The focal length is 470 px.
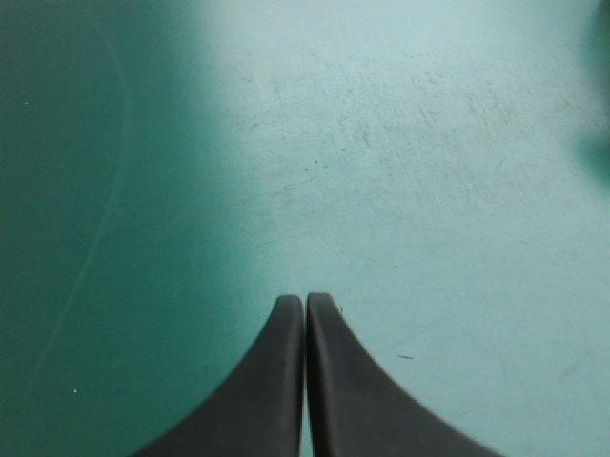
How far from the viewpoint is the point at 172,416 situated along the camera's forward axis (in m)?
0.27

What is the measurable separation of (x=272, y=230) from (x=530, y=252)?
186mm

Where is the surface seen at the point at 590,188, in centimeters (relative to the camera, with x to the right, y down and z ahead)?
(23.1, -1.3, 38.0)

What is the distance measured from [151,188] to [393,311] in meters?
0.21

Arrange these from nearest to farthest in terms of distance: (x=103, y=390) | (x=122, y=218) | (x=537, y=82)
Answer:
1. (x=103, y=390)
2. (x=122, y=218)
3. (x=537, y=82)

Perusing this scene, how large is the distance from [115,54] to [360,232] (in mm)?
340

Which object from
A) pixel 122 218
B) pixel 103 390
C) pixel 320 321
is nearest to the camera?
pixel 320 321

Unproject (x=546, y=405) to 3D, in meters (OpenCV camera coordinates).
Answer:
(0.140, 0.114, 0.271)

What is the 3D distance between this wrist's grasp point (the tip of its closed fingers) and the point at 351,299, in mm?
199

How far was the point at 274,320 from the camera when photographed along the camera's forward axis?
100 millimetres

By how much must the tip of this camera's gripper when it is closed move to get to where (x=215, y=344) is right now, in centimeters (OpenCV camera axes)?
(-5.5, 5.5, 17.4)

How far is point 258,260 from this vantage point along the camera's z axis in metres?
0.33

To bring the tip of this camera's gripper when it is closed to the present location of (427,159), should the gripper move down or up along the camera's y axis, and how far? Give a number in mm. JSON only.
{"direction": "up", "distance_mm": 70}

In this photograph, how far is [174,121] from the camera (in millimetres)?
435

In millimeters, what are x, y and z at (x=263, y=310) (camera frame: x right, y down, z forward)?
(-25, 70, 309)

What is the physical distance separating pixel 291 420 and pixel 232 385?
0.046 feet

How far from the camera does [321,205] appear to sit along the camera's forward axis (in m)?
0.37

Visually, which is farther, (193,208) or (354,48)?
(354,48)

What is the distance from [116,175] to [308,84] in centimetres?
20.5

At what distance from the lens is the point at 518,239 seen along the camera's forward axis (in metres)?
0.35

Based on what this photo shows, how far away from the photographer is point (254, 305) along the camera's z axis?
0.31 metres

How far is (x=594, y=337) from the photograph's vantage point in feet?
0.98

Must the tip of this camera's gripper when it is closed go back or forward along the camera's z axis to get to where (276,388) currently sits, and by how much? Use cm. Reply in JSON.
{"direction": "back", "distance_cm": 4.5}

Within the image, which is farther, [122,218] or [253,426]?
[122,218]

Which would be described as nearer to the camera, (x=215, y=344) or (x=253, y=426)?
(x=253, y=426)

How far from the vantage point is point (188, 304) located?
31.2 cm

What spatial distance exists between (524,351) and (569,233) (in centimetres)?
10.9
